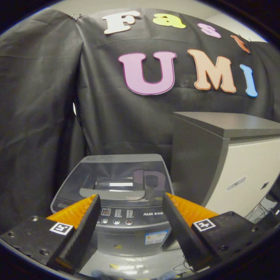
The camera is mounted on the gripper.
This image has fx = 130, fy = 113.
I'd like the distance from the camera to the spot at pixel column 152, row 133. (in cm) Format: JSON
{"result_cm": 59.6}
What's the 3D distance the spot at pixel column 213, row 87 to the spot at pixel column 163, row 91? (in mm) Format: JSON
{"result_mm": 296}
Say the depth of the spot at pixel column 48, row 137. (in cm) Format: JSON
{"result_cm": 38.7}
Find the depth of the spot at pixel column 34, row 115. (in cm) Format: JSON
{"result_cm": 30.9}
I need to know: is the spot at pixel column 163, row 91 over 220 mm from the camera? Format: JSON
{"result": true}
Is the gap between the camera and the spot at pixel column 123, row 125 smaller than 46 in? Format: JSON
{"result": true}
